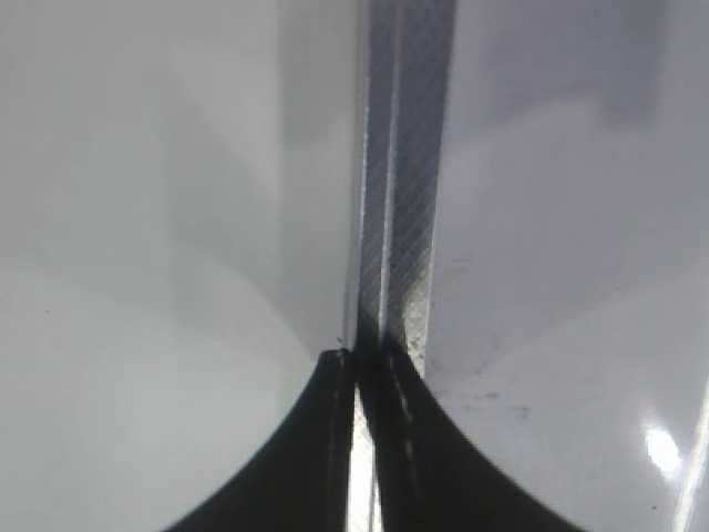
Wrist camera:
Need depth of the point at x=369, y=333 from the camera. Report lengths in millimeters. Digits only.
123
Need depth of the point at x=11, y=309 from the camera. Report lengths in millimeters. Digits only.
121
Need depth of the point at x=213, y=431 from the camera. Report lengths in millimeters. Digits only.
133
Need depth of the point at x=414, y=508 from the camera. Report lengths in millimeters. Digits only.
65
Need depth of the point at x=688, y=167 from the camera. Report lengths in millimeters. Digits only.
123
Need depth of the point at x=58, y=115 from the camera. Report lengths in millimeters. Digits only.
109
